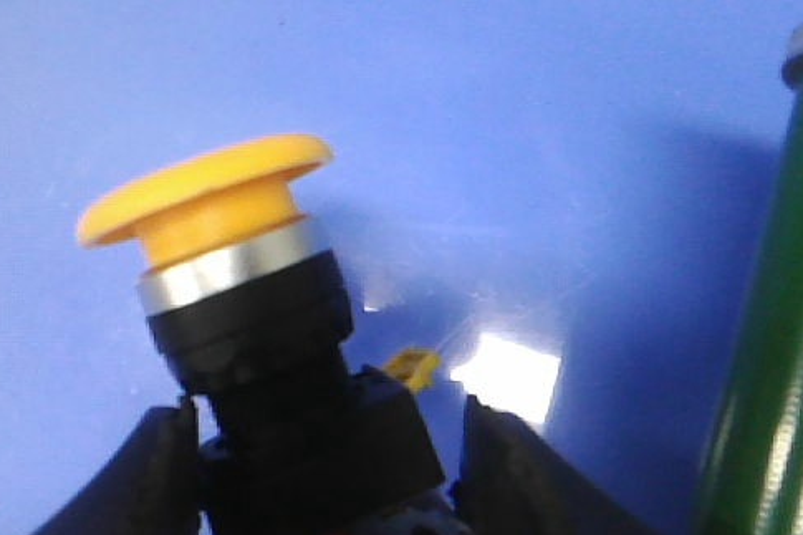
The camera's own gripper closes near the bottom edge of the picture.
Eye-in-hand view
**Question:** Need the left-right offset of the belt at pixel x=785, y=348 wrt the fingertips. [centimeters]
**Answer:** right 5.9 centimeters

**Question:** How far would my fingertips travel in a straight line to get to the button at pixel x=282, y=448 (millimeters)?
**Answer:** about 18 millimeters

